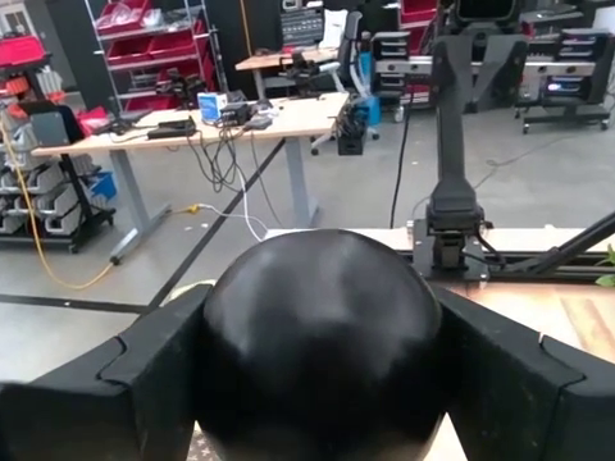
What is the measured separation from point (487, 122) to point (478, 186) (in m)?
1.396

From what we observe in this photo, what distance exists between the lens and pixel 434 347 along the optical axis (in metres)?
0.080

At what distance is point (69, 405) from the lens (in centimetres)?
4.5

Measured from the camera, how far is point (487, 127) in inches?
155.38

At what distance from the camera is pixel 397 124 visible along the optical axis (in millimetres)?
4335

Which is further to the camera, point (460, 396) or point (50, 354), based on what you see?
point (50, 354)

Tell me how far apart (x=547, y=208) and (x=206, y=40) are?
12.787ft

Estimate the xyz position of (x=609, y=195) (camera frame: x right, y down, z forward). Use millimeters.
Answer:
(1846, -216, 2652)

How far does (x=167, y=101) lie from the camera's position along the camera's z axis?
4.298 m

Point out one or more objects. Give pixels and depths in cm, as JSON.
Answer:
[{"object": "dark round fruit", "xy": [318, 325], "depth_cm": 7.2}]

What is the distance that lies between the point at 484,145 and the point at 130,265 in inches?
116.92

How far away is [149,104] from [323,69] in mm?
2252

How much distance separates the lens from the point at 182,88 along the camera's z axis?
2.608 meters

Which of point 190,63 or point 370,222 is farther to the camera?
point 190,63

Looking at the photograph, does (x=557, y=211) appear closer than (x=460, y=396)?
No

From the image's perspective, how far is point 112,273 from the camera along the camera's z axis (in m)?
2.521

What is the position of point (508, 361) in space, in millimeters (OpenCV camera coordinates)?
(34, 22, 72)

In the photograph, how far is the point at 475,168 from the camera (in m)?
3.221
